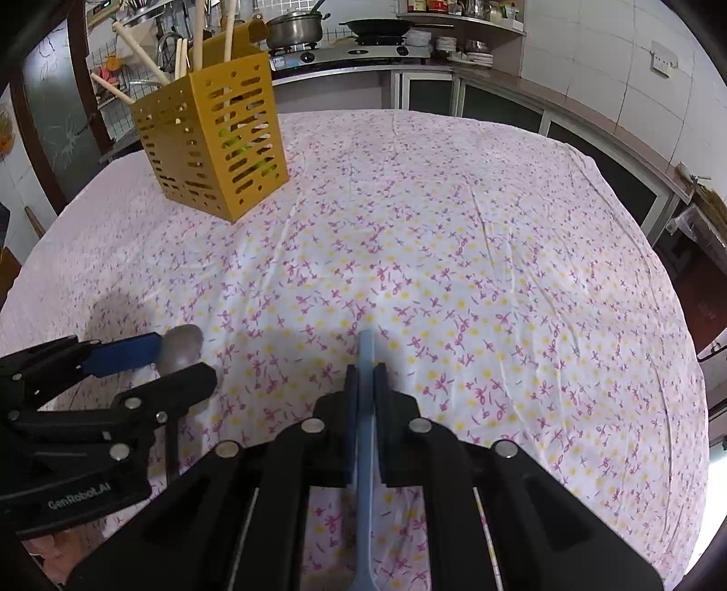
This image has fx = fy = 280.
ok so the point at x=445, y=80 and the point at x=530, y=378, which one is further away from the camera in this shot
Reply in plain English.
The point at x=445, y=80 sits farther back.

ok so the point at x=456, y=418 and the point at x=534, y=316, which one is further away from the camera in this shot
Reply in plain English.
The point at x=534, y=316 sits farther back.

ok so the point at x=466, y=105 and the point at x=396, y=280, which one is further away from the camera in this shot
Reply in plain English.
The point at x=466, y=105 sits farther back.

Camera-to-point at x=206, y=497 range, in centimetres? Reply in plain English.
4.6 centimeters, roughly.

Find the real distance, not the image one, between the point at x=445, y=80 and the point at x=534, y=316. (in centimetres) Reply in plain English.
Estimated: 133.9 centimeters.

